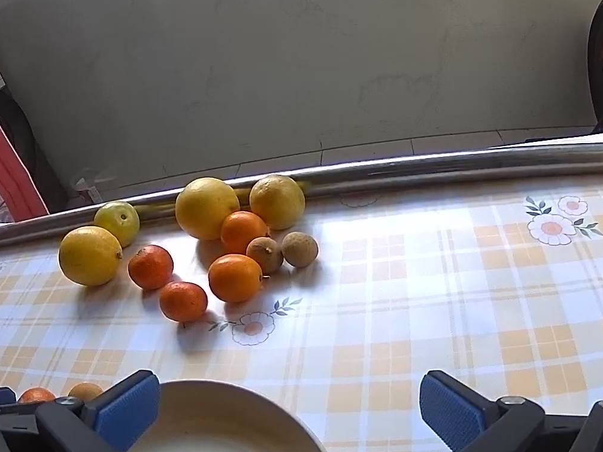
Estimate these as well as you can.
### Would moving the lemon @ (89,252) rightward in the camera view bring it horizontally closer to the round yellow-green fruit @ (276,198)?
yes

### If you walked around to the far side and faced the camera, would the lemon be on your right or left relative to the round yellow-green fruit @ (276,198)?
right

